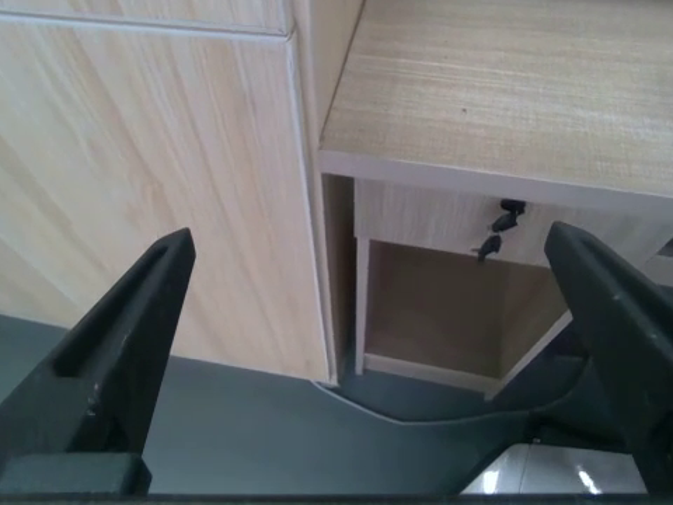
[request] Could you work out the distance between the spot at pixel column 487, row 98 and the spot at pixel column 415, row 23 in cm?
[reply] 11.8
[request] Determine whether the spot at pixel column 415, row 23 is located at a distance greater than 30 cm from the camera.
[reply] yes
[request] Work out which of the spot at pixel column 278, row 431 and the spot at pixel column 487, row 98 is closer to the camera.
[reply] spot at pixel column 487, row 98
